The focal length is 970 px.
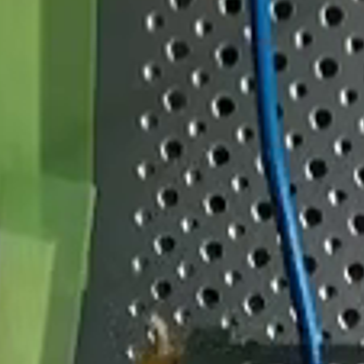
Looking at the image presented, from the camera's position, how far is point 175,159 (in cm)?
40.0

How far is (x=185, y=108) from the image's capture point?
15.54 inches

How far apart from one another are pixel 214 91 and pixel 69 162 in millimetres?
69

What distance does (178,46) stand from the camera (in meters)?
0.395

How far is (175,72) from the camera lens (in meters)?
0.394

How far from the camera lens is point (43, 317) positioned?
1.406ft

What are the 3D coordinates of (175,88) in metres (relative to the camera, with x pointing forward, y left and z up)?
(0.395, 0.002, 0.037)

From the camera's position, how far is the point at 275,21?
14.93 inches

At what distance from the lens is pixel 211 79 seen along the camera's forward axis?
39.0cm

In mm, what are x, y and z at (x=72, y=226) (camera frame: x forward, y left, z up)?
(417, 45, -19)

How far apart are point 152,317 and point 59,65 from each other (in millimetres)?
110

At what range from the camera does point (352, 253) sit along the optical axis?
0.385 m

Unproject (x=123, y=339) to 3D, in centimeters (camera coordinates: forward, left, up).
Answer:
(42.0, 2.5, -6.8)

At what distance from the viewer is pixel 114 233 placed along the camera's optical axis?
413 millimetres

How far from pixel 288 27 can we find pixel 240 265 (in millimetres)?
98
